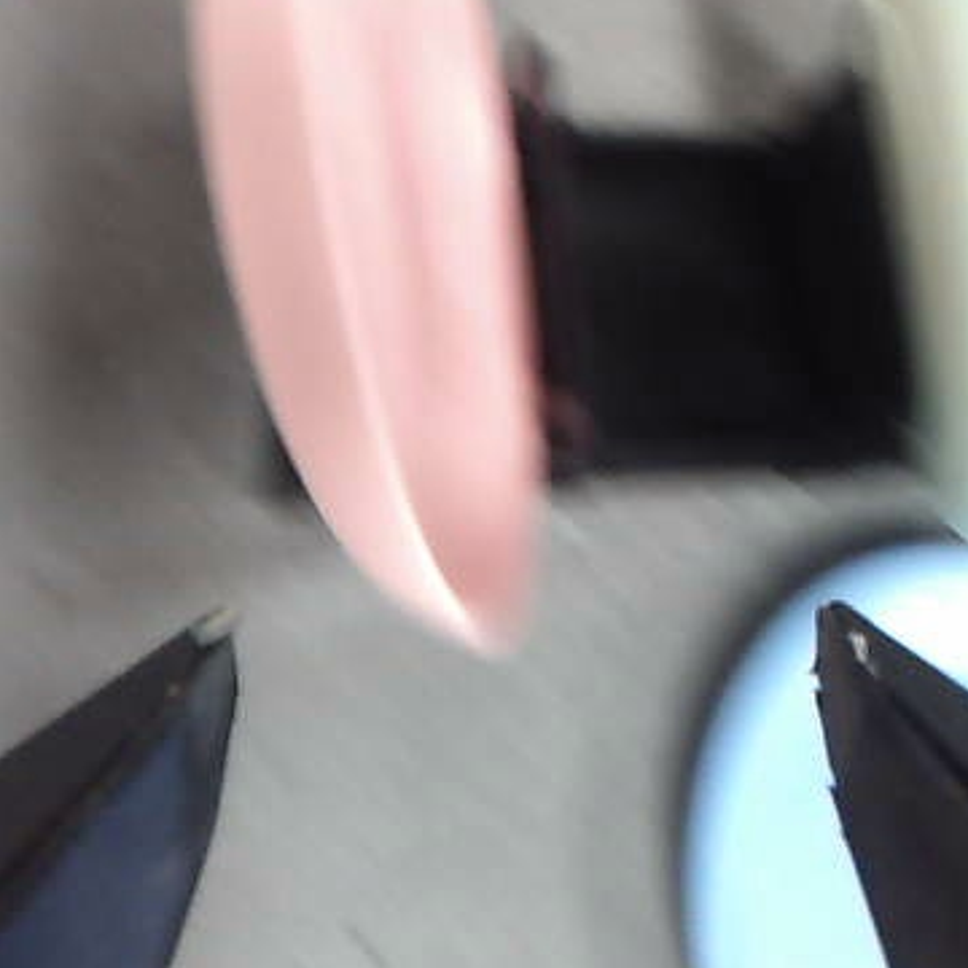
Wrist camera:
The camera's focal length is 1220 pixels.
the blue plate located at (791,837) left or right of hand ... Right.
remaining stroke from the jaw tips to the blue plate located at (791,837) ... 19 centimeters.
